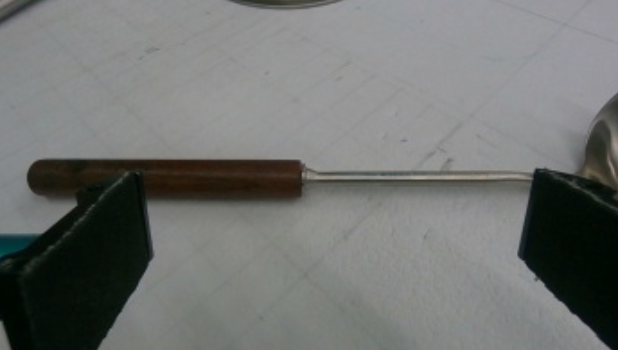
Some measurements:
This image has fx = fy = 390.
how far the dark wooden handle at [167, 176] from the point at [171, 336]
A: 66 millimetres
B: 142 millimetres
A
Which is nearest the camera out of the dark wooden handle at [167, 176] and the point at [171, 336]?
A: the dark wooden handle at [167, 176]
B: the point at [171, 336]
B
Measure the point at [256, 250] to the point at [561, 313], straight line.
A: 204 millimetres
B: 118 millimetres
B
